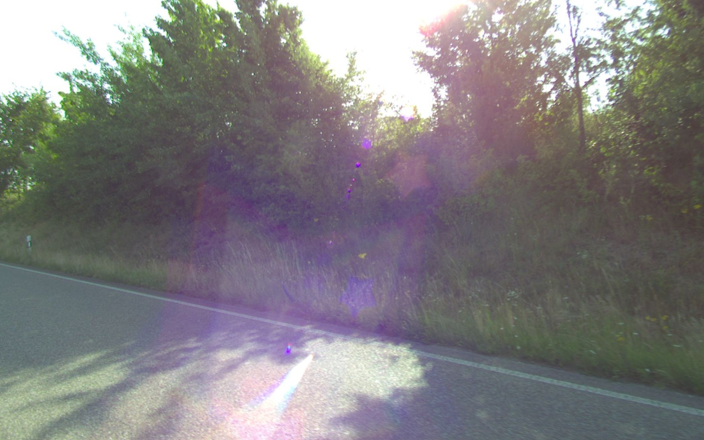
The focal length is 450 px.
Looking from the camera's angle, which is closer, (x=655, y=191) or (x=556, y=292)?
(x=556, y=292)

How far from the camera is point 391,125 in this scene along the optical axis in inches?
642

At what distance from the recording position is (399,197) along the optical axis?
11.0 metres

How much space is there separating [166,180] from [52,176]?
13.5 metres

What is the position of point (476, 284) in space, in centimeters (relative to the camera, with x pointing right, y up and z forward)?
(231, -116, 858)

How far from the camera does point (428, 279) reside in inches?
362

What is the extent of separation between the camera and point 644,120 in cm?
860

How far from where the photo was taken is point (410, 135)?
13172 mm

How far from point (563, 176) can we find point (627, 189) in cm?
115

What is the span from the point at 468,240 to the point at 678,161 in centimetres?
396

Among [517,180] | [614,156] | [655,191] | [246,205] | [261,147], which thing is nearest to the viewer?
[655,191]

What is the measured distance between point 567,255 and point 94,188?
66.9 ft

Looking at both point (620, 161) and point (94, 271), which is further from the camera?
point (94, 271)

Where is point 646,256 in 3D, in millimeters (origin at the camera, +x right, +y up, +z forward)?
(4765, -575, 7565)

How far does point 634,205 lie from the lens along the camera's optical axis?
8.37m

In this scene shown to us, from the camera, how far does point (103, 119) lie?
19.0m

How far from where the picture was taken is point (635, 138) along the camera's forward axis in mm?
9793

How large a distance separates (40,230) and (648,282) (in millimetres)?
30921

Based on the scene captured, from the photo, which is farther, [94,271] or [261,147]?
[261,147]

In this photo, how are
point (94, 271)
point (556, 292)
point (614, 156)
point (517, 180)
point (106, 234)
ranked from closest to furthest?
1. point (556, 292)
2. point (614, 156)
3. point (517, 180)
4. point (94, 271)
5. point (106, 234)

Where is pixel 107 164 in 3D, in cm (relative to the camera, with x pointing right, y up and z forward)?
(-994, 219, 1801)

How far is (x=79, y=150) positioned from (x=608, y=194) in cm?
1997

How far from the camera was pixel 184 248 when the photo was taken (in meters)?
14.8
